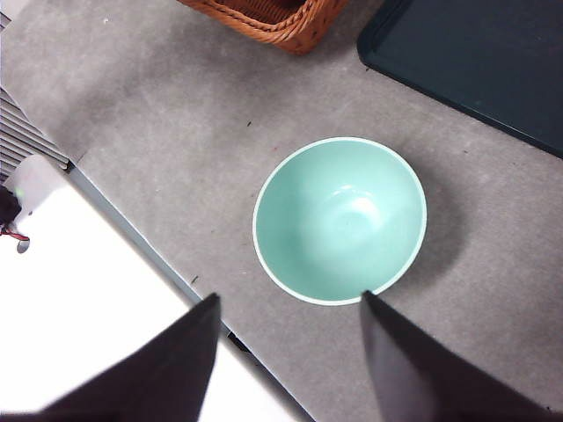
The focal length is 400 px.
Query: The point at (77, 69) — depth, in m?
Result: Roughly 0.516 metres from the viewpoint.
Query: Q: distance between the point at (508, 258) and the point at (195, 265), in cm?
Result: Around 25.2 centimetres.
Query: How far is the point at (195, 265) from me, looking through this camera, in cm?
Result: Its depth is about 36.0 centimetres.
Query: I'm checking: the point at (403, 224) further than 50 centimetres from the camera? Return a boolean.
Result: false
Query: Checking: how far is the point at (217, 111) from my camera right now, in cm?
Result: Maybe 41.0 centimetres.
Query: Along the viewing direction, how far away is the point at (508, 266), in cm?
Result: 27.3 centimetres, roughly.
